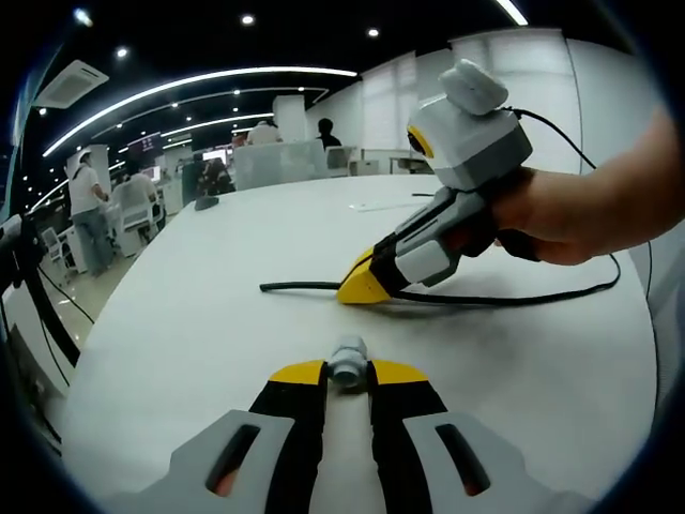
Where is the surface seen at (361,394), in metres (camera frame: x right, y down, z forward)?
(0.008, 0.077, 0.112)

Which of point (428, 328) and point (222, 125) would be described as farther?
point (222, 125)

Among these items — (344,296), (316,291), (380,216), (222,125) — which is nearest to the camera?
(344,296)

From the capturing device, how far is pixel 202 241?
0.335 metres

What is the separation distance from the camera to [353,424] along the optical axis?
9.4 centimetres

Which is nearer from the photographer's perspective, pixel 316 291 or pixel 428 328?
pixel 428 328

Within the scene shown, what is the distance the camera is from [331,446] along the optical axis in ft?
0.271

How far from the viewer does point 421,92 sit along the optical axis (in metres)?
2.681

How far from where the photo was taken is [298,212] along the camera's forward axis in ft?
1.514

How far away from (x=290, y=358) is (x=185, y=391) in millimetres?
79

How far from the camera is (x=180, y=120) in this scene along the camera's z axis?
3.926 m

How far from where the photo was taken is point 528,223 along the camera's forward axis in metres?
0.107

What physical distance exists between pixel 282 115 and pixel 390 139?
316.0 cm

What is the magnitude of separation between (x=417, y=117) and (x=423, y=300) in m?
0.140

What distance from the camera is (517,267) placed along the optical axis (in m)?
0.232

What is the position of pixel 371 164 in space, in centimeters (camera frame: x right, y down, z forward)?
(42.9, -158.7, 354.4)

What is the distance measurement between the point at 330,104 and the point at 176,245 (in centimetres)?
616.6

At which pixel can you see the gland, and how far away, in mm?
(348, 359), 112 mm
